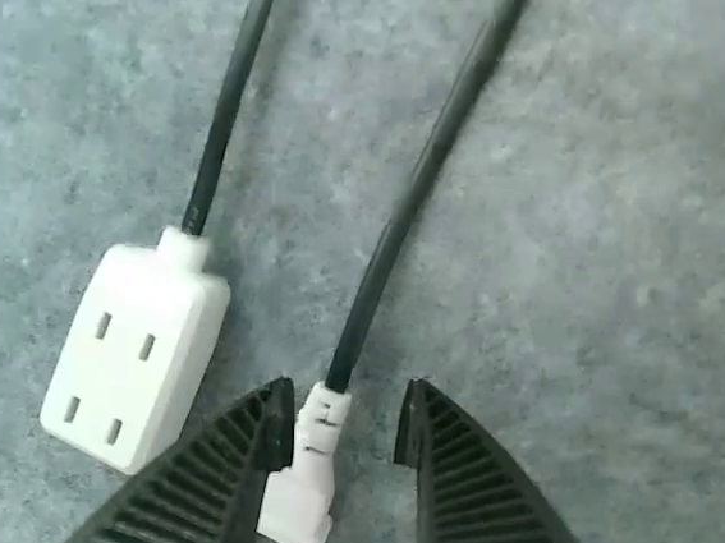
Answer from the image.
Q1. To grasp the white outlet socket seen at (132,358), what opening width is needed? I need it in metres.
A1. 0.033 m

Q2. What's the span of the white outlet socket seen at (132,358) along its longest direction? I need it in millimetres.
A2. 56 mm

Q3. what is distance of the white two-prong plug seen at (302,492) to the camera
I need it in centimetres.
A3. 13.4 cm

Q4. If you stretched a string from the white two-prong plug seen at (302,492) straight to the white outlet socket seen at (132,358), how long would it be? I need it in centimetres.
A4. 5.0 cm

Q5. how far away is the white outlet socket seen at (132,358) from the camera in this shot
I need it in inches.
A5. 5.2 in

